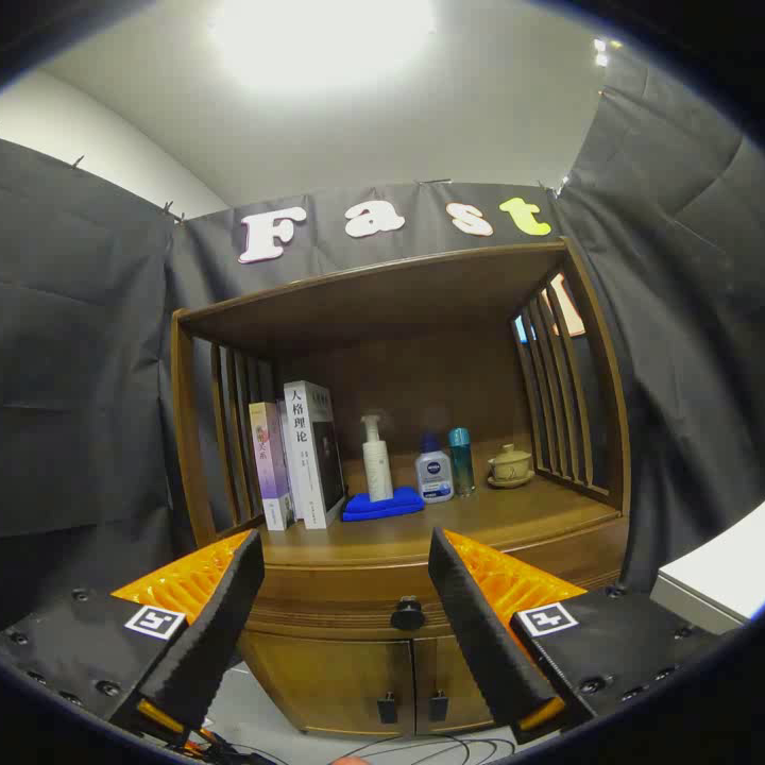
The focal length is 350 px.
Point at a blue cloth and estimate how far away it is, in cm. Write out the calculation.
Pixel: (407, 503)
Edge pixels: (343, 510), (421, 497)
Size in pixels = √((421 - 343)² + (510 - 497)²) = 79 px
True size ≈ 14.0 cm
Depth = focal length × true size / size in pixels = 350 × 14.0 / 79 = 62.0 cm
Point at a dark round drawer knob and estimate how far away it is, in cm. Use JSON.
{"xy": [407, 619], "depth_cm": 28.5}
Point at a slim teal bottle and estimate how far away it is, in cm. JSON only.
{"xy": [458, 439], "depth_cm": 63.1}
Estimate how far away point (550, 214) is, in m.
1.162
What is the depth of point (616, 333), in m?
0.974
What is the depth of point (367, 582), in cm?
36.1
